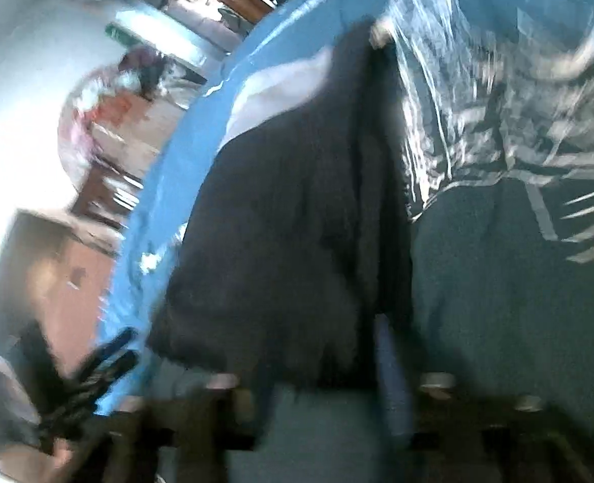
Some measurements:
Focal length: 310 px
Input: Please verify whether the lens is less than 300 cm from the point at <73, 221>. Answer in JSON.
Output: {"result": true}
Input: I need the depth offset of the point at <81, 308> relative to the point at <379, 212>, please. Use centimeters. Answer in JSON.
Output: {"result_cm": 102.5}
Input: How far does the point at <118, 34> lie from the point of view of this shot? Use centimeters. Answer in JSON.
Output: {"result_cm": 190.6}
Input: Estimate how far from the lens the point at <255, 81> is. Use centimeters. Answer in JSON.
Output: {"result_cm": 37.9}
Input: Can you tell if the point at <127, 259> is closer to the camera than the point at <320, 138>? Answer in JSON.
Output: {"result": false}
